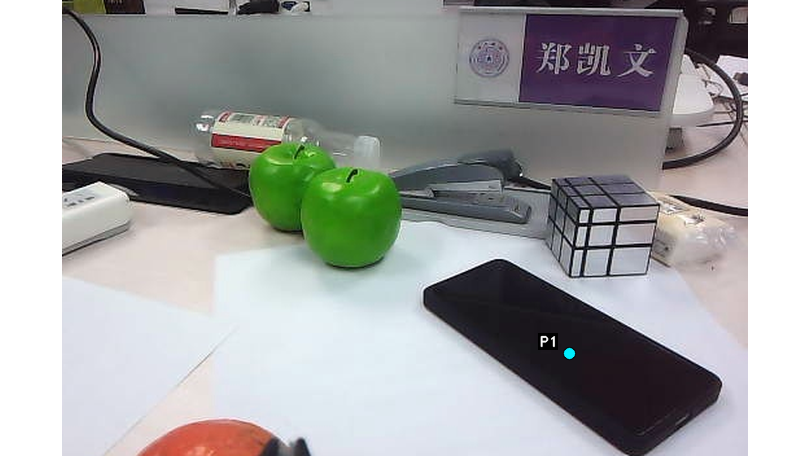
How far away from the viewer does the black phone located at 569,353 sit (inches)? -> 13.7
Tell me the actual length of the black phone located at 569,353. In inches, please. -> 6.7
